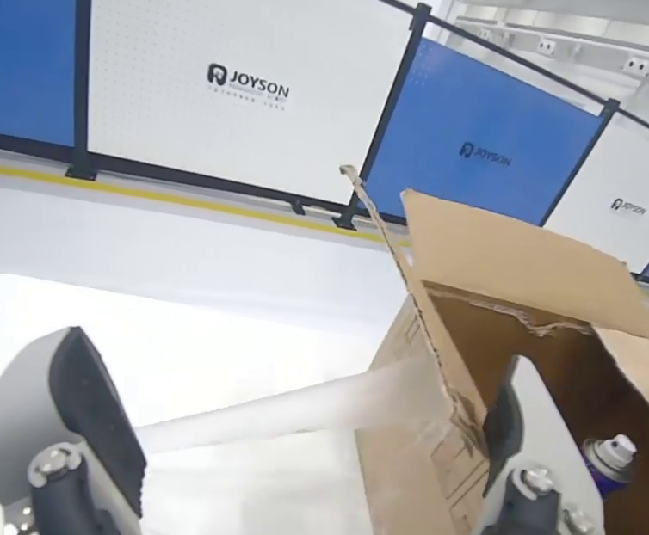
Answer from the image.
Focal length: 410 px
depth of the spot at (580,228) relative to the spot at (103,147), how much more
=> 1.05 m
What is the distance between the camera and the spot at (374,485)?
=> 0.33 m
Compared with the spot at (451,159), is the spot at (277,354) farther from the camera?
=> no
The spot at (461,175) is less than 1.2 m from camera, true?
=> no
